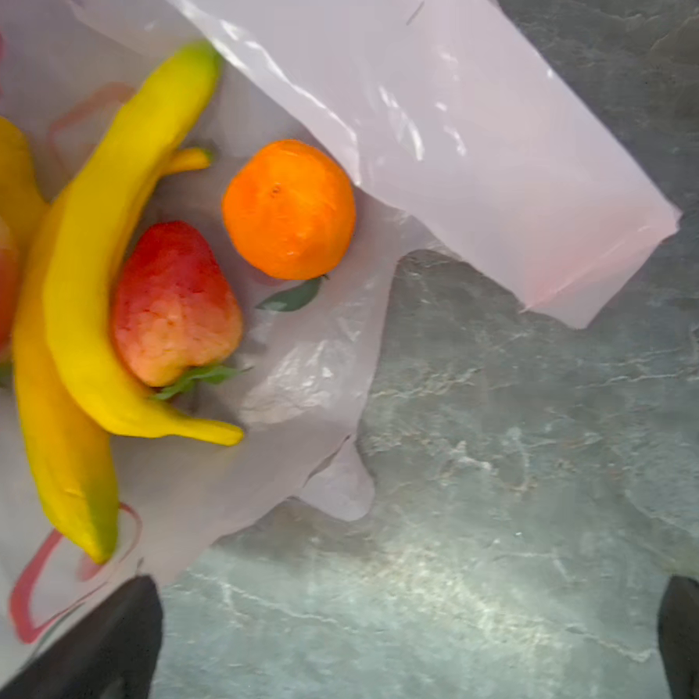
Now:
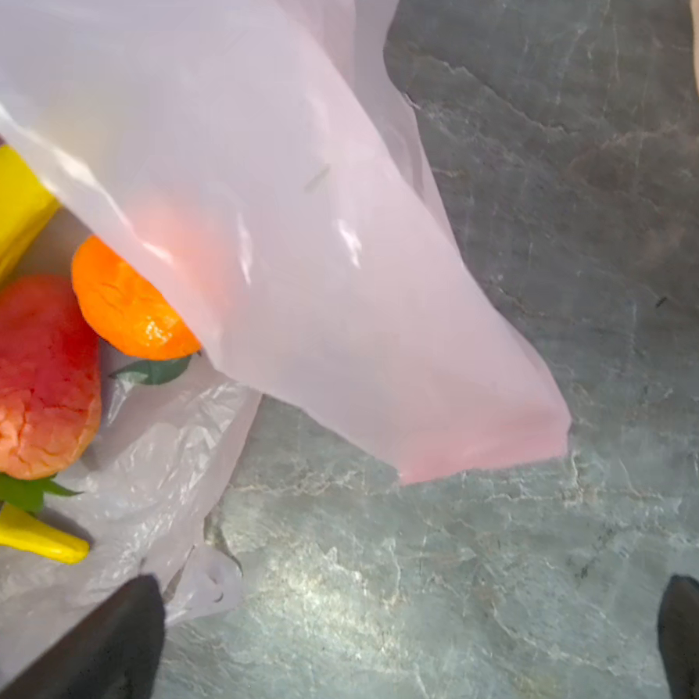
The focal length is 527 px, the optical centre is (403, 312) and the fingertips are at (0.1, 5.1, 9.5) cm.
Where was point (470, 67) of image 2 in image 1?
out of view
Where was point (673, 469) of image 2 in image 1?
out of view
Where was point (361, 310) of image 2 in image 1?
[466, 121]
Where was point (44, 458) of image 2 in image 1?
[210, 335]
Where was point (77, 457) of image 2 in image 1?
[234, 344]
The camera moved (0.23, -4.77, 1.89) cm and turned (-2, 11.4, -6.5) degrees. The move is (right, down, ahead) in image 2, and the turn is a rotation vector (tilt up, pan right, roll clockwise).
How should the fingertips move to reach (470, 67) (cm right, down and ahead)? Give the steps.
Same point in image 1: out of view, so can't triangulate
Depth by eye ≈ 23.3 cm
Right of the camera ≈ 2.9 cm
Down from the camera ≈ -10.1 cm
Offset = (right, down, depth) - fingertips = (2.9, -10.1, 23.3) - (0.1, 5.1, 9.5) = (2.8, -15.2, 13.8) cm
Between the fingers? no
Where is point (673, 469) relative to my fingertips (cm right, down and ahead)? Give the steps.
Same point in image 1: out of view, so can't triangulate
Depth by eye ≈ 22.9 cm
Right of the camera ≈ 11.7 cm
Down from the camera ≈ 6.4 cm
Offset = (right, down, depth) - fingertips = (11.7, 6.4, 22.9) - (0.1, 5.1, 9.5) = (11.6, 1.3, 13.4) cm
Between the fingers? no
